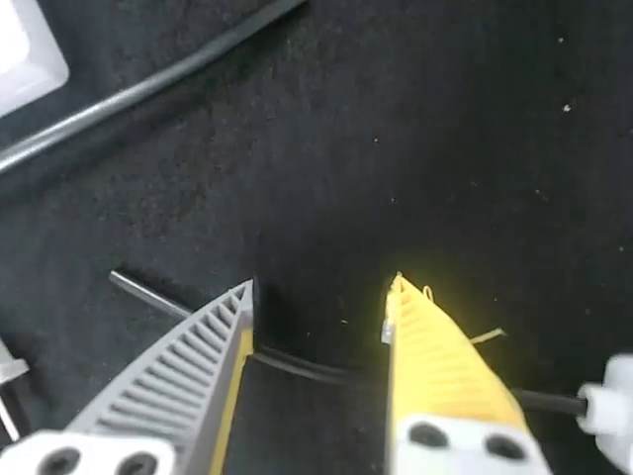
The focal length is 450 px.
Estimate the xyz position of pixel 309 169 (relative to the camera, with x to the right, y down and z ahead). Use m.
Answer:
(0.001, -0.016, 0.120)

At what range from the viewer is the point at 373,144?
119mm

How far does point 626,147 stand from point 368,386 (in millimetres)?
92

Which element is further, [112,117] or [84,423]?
[112,117]

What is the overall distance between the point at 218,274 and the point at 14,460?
0.063 meters

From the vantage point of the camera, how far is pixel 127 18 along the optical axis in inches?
4.67

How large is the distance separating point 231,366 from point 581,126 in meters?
0.106

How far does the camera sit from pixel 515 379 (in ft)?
0.399

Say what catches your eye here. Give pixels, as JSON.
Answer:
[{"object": "cable", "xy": [297, 364]}]

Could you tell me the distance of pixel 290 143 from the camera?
120 mm

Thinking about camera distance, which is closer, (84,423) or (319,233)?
(84,423)

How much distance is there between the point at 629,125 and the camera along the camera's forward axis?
0.380ft

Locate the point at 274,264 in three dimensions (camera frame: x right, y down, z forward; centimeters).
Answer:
(-0.8, 0.9, 12.2)

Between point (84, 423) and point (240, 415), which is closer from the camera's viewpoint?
point (84, 423)

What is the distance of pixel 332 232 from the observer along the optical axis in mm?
121

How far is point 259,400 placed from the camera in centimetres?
12.5

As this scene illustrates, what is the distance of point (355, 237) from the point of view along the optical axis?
0.397ft

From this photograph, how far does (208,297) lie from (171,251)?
16mm
